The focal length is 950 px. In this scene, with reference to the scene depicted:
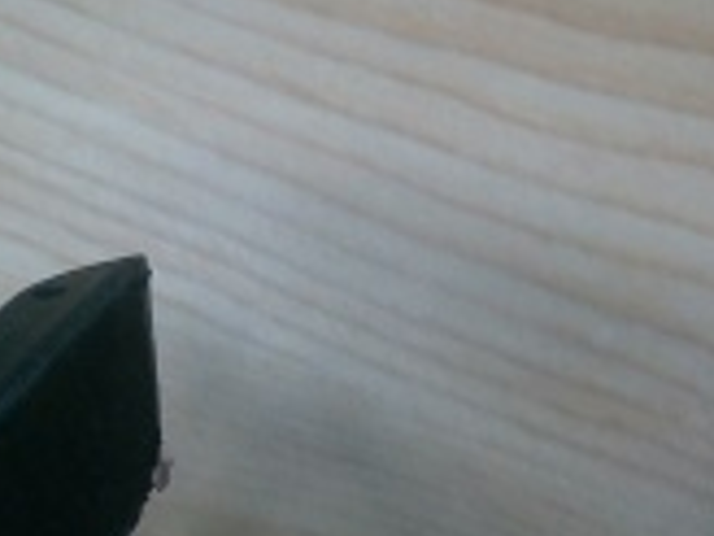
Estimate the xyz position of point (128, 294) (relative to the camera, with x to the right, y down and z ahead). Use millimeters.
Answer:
(-21, 2, 91)

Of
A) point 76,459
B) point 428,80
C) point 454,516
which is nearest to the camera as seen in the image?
point 76,459

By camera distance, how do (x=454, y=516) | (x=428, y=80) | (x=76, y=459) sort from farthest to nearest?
(x=428, y=80), (x=454, y=516), (x=76, y=459)

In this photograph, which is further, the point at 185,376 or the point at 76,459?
the point at 185,376

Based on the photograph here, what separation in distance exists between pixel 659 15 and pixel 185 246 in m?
0.082

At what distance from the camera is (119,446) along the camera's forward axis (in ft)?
0.291

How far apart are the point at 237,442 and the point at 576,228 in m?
0.053

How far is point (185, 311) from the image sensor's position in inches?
5.01

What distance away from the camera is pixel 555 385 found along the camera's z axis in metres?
0.118

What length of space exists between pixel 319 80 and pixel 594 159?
43 millimetres

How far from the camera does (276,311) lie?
0.126 meters

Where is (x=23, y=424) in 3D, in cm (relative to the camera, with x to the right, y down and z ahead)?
(-2.4, 1.2, 7.2)

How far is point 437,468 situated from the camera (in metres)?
0.114

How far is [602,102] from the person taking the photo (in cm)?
13.9

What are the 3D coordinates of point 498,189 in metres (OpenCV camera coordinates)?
(0.020, -0.011, 0.133)

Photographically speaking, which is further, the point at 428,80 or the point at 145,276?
the point at 428,80

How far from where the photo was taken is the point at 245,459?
0.382ft

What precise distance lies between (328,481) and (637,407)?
0.129 ft

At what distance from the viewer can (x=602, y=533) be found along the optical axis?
0.109m

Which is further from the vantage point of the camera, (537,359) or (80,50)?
(80,50)

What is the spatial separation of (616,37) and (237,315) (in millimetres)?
73

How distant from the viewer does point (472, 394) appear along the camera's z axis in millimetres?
118

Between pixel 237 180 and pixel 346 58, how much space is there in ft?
0.088
